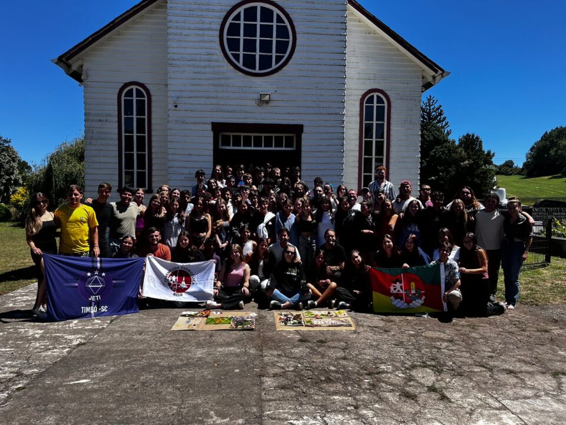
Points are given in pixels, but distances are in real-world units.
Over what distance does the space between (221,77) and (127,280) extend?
6663 mm

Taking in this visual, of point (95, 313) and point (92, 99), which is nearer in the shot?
point (95, 313)

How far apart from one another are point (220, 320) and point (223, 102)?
6951 mm

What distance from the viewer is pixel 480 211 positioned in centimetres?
750

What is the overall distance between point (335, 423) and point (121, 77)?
11158 mm

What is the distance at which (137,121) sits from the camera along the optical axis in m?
12.2

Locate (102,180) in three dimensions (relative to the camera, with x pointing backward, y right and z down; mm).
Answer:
(-12086, -5087, -904)

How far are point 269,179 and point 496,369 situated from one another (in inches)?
229

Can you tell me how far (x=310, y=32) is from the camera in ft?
37.9

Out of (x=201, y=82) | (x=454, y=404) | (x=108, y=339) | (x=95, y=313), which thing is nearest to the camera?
(x=454, y=404)

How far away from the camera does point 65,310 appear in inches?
251

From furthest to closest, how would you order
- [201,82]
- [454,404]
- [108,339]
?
[201,82] > [108,339] > [454,404]

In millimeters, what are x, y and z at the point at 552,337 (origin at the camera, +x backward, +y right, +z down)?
(-5906, 3702, 1715)

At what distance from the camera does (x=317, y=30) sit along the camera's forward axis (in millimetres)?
11578

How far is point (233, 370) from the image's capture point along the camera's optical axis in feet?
15.1

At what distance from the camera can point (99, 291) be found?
261 inches

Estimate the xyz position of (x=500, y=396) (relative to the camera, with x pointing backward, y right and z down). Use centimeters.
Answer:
(-414, 210, 177)

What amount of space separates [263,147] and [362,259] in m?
5.55

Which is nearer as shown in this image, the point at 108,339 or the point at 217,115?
the point at 108,339

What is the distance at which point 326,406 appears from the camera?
3883 millimetres

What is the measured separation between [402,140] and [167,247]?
8086mm

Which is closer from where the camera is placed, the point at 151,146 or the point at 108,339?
the point at 108,339

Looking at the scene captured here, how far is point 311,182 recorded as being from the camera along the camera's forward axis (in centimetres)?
1188
